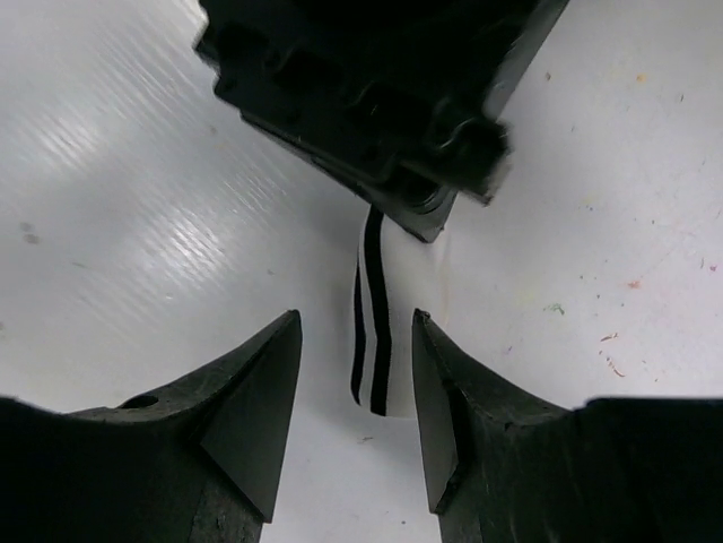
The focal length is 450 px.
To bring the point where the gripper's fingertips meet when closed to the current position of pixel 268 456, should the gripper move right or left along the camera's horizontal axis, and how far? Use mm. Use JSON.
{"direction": "left", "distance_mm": 19}

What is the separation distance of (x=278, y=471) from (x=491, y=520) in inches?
2.93

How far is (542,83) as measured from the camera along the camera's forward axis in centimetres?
19.1

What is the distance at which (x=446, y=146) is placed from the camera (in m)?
0.076

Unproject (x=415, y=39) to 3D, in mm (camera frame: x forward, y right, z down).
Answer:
(78, 8, -40)

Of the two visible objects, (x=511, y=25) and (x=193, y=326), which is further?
(x=193, y=326)

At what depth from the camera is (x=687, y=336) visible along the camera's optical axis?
216 millimetres

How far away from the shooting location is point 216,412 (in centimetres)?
7.2

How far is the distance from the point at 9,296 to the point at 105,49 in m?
0.107

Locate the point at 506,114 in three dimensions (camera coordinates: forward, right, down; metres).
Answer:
(0.191, 0.059, -0.067)

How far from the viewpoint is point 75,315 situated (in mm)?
183

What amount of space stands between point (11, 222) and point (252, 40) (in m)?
0.146

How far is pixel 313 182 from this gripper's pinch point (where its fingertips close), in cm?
6.8

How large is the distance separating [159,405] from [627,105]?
0.216 m

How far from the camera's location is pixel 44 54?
0.168m

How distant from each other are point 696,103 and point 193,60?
8.66 inches

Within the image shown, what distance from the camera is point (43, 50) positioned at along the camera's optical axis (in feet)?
0.550

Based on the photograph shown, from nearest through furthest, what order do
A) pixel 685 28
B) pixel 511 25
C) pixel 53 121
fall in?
1. pixel 511 25
2. pixel 53 121
3. pixel 685 28

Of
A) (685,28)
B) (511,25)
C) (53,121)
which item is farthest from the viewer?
(685,28)

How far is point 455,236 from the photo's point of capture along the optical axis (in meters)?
0.196

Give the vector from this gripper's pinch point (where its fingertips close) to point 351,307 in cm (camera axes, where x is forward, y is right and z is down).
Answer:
(4.6, -0.3, -0.2)

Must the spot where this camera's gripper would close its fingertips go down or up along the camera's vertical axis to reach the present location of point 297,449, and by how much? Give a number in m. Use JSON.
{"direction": "down", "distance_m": 0.064}

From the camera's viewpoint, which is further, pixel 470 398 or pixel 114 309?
pixel 114 309

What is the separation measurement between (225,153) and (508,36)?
0.448ft

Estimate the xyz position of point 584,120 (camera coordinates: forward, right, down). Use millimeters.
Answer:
(195, 95, -66)

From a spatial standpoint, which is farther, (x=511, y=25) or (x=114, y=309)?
(x=114, y=309)

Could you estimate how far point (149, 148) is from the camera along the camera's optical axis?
177 millimetres
